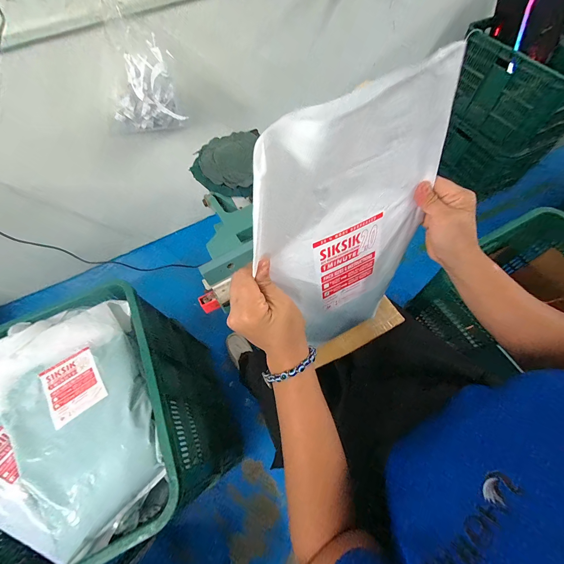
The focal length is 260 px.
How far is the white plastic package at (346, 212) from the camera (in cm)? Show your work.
Edge pixels: (464, 41), (309, 343)
True span: about 41.3 cm
Span in pixels = sqrt((464 - 309)^2 + (343 - 41)^2) = 339 px
Distance = focal length * true span / span in pixels = 260 * 41.3 / 339 = 31.7 cm
